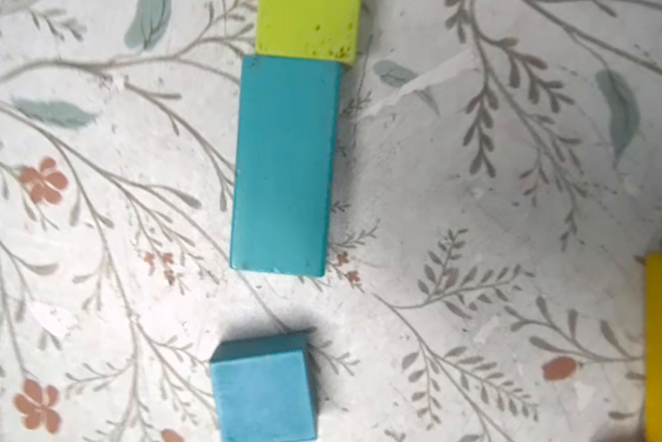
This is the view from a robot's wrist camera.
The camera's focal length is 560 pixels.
[INFO] true width of the teal block located at (287, 87): 1.1in.
[INFO] the teal block located at (287, 87) z distance from camera: 6.4in.
